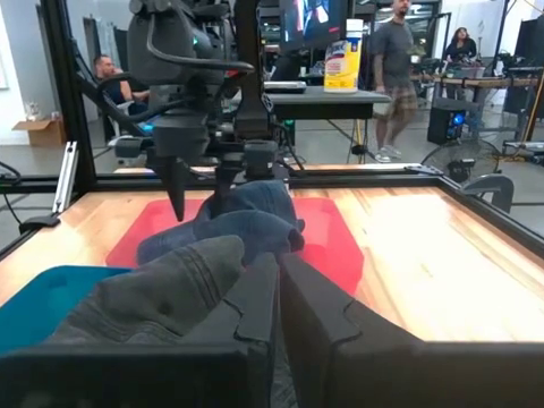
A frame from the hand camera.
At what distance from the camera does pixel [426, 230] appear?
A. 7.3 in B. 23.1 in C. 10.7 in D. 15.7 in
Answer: B
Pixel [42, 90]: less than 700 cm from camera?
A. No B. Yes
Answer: B
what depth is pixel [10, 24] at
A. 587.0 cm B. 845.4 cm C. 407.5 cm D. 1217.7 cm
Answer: C
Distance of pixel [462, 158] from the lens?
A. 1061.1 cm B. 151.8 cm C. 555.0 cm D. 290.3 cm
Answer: D
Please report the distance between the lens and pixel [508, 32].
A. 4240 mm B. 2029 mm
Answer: A
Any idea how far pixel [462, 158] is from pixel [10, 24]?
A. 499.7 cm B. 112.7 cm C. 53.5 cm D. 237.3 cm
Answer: A
